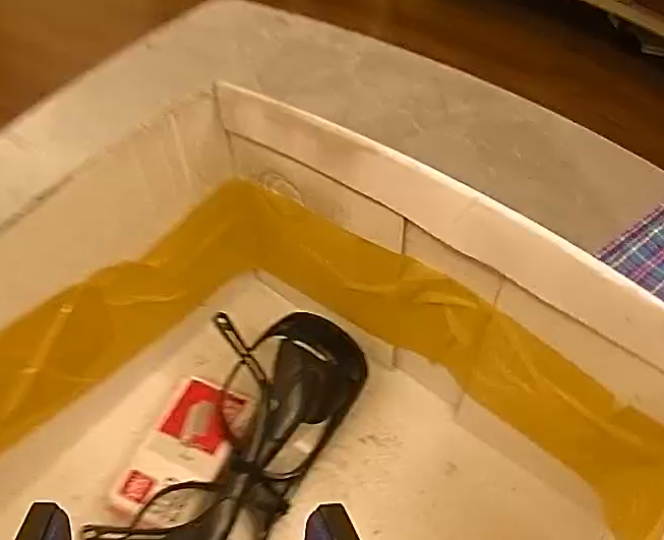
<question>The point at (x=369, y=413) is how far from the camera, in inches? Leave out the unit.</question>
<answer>11.0</answer>
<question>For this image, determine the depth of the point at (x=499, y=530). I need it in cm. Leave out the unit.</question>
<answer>24.3</answer>
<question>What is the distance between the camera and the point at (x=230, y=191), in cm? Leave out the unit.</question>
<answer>27.8</answer>
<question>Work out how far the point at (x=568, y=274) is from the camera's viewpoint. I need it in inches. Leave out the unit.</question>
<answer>7.3</answer>
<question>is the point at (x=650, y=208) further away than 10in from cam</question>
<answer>Yep</answer>
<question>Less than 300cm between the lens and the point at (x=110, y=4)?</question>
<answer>Yep</answer>
